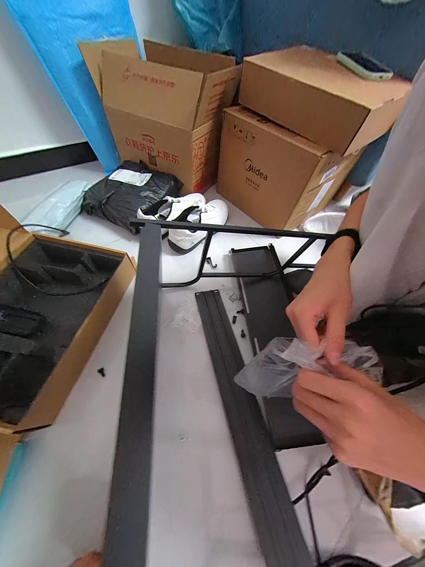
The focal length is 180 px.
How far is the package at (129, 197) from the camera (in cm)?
62.3
